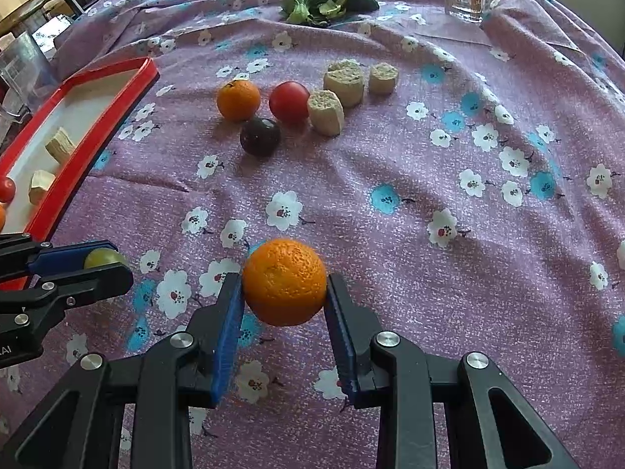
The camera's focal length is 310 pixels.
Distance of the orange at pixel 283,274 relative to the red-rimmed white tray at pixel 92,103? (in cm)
38.4

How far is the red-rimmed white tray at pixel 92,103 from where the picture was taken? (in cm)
34.5

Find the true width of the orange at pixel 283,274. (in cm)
3.2

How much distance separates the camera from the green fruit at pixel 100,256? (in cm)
15.3

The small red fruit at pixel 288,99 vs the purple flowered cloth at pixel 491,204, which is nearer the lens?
purple flowered cloth

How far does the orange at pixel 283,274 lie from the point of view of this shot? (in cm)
10.8

